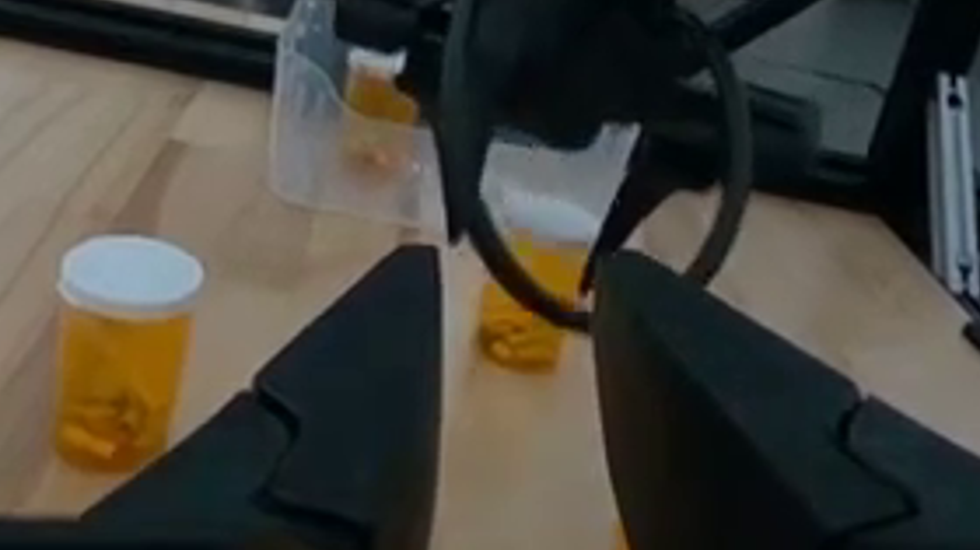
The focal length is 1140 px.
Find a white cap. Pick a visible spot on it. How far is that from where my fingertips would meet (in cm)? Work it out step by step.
Where the fingertips would meet: at (533, 309), depth ~ 11.0 cm
White cap: at (127, 275), depth ~ 36.5 cm
Forward = object depth - fingertip depth = 36.5 - 11.0 = 25.5 cm
Right of the fingertips ~ -10.7 cm
Down from the fingertips ~ 3.4 cm
Straight-line distance = sqrt(forward**2 + right**2 + down**2) = sqrt(25.5**2 + (-10.7)**2 + 3.4**2) = 27.9 cm
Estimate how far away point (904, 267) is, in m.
0.695
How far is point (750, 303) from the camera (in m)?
0.598
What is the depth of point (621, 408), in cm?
9.3
